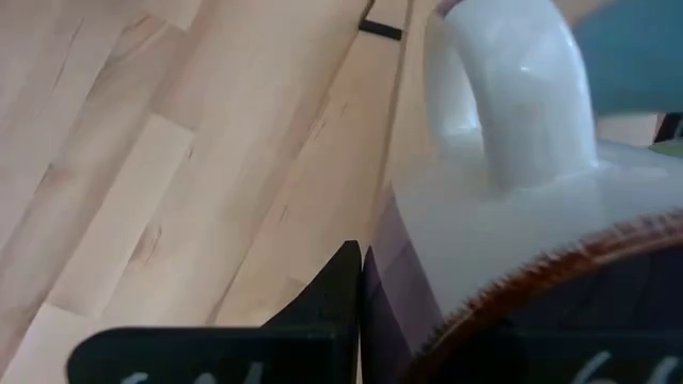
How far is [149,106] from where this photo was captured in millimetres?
311

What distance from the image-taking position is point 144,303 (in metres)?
0.32

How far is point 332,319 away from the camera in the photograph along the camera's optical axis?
6.0 cm

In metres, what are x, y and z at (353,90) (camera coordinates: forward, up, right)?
(0.350, 0.105, 0.015)

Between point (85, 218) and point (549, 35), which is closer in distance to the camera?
point (549, 35)

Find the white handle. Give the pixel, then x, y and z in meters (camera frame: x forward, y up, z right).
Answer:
(517,96), at (0.062, 0.018, 0.033)

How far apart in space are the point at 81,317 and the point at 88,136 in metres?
0.16

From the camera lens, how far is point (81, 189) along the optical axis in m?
0.30

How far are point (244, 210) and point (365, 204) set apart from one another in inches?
4.77

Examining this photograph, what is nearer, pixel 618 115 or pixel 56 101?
pixel 618 115

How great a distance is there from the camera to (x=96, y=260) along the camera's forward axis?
1.007 ft

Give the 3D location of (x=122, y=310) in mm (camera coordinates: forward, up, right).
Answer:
(314, -108, -198)

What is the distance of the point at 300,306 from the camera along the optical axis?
65 millimetres

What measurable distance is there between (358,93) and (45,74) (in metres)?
0.28

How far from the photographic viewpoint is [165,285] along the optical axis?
321mm

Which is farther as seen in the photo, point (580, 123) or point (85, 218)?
point (85, 218)

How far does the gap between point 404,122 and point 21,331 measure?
364mm

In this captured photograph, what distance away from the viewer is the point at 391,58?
0.36 m
